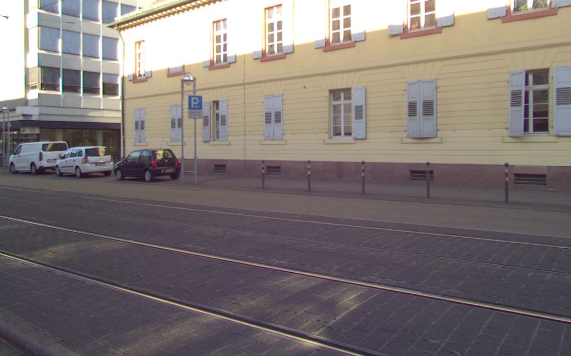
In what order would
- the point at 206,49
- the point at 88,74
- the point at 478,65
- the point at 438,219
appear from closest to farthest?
the point at 438,219 < the point at 478,65 < the point at 206,49 < the point at 88,74

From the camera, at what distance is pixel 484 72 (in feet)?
49.5

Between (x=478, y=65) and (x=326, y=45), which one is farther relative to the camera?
(x=326, y=45)

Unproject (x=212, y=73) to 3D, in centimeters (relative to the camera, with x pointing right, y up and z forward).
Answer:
(-373, 519, 2320)

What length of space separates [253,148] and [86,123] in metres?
24.4

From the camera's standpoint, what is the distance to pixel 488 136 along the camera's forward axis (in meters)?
15.2

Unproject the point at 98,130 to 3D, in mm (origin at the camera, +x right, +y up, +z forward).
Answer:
(-16017, 3991, 38929)

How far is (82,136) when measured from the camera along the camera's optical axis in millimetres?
46193

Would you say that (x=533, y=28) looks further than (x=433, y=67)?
No

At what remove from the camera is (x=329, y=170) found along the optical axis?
19.1 metres

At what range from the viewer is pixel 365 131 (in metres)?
17.9

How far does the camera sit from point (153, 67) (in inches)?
1034

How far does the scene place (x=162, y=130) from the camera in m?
26.0

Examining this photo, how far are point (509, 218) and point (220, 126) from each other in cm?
1586

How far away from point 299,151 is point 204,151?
244 inches

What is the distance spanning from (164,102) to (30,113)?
1581cm

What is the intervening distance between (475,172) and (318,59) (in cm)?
767

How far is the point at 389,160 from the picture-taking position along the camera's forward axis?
17.4 meters

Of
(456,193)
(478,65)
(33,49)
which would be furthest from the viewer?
(33,49)

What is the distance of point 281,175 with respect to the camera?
2080 cm

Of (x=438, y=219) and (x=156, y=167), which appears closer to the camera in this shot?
(x=438, y=219)

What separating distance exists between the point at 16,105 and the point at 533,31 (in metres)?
39.1

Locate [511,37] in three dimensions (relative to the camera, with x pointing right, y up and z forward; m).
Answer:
(7.21, 4.36, 14.46)
